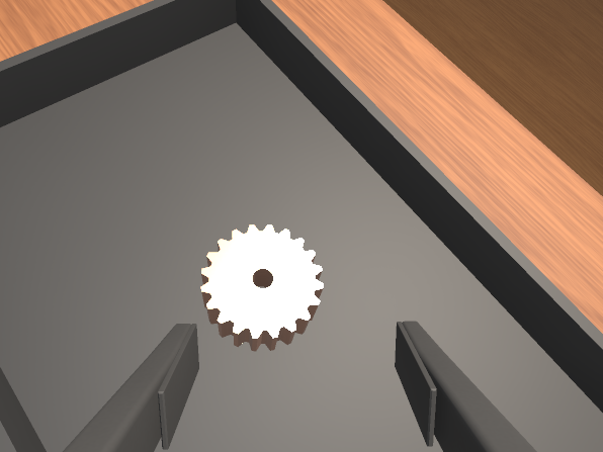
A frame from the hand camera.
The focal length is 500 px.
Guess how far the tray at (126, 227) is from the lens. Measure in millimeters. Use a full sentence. The estimated depth of the tray at (126, 227) from the camera is 193mm.
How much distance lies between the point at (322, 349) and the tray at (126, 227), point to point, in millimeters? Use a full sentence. The real-world distance between the point at (322, 349) and the tray at (126, 227) is approximately 88mm.
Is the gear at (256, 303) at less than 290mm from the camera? Yes.
